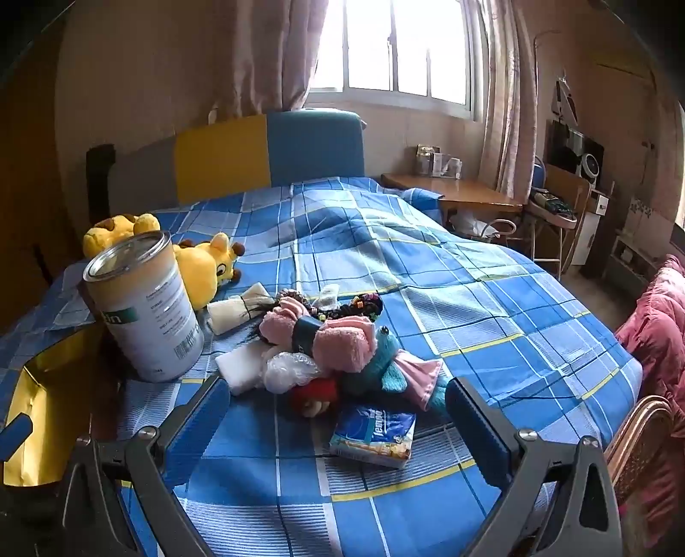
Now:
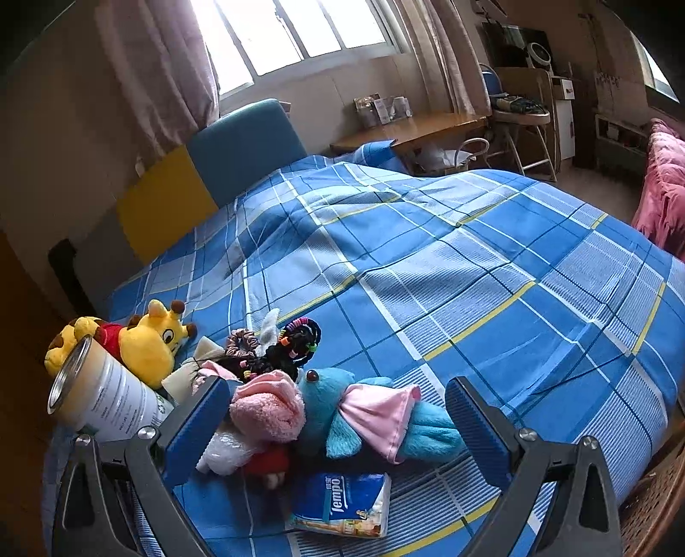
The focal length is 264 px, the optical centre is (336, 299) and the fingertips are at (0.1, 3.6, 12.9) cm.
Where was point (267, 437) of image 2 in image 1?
[342, 362]
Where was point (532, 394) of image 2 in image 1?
[510, 396]
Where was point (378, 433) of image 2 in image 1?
[419, 382]
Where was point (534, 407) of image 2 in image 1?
[510, 405]
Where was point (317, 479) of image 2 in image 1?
[362, 410]
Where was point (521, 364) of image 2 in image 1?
[505, 378]
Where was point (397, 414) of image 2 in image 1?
[433, 373]
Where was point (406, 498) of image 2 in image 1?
[421, 442]
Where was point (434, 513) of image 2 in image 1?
[439, 457]
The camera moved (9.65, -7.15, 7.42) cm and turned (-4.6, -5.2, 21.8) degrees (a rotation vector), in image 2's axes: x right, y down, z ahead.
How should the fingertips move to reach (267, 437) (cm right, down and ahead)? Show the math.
In image 1: (342, 362)
Lens distortion: too large to triangulate
Depth by eye ≈ 16.9 cm
Right of the camera ≈ -5.0 cm
Down from the camera ≈ 10.1 cm
Offset = (right, down, depth) - fingertips = (-5.0, 10.1, 16.9) - (0.1, 3.6, 12.9) = (-5.1, 6.5, 4.0) cm
Would closing now pinch that exact spot? no
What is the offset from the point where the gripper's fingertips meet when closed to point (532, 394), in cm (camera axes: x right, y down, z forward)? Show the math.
In image 1: (510, 396)
Lens distortion: too large to triangulate
Depth by eye ≈ 16.6 cm
Right of the camera ≈ 16.5 cm
Down from the camera ≈ 8.0 cm
Offset = (right, down, depth) - fingertips = (16.5, 8.0, 16.6) - (0.1, 3.6, 12.9) = (16.4, 4.4, 3.7) cm
Would closing now pinch that exact spot? no
